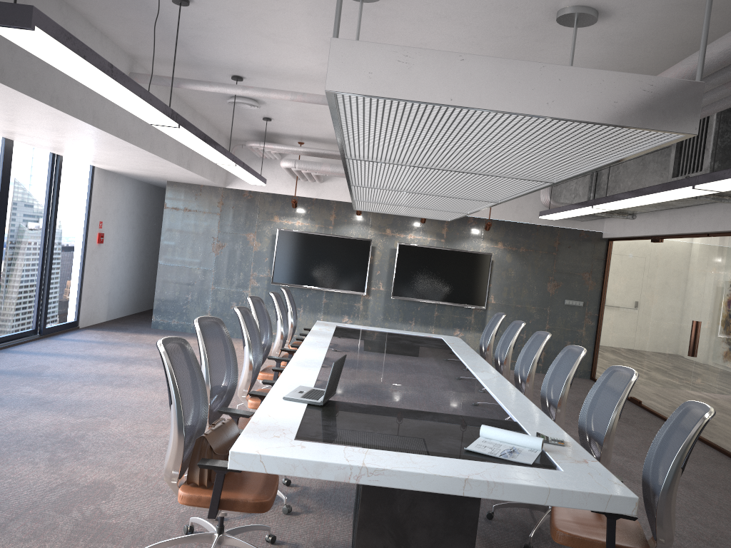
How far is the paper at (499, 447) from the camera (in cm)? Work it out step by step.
Edge pixels: (477, 438), (540, 452)
Actual size ≈ 35.1 cm
Apparent size = sqrt((540 - 477)^2 + (452 - 438)^2) = 65 px
Focal length ≈ 630 px
Distance = focal length * actual size / apparent size = 630 * 35.1 / 65 = 340.2 cm
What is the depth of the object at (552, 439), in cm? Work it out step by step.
Edge pixels: (535, 435), (564, 444)
Actual size ≈ 17.8 cm
Apparent size = sqrt((564 - 535)^2 + (444 - 435)^2) = 30 px
Distance = focal length * actual size / apparent size = 630 * 17.8 / 30 = 373.8 cm
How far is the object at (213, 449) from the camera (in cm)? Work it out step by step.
Edge pixels: (227, 415), (193, 484)
Actual size ≈ 40.0 cm
Apparent size = sqrt((227 - 193)^2 + (484 - 415)^2) = 77 px
Distance = focal length * actual size / apparent size = 630 * 40.0 / 77 = 327.3 cm
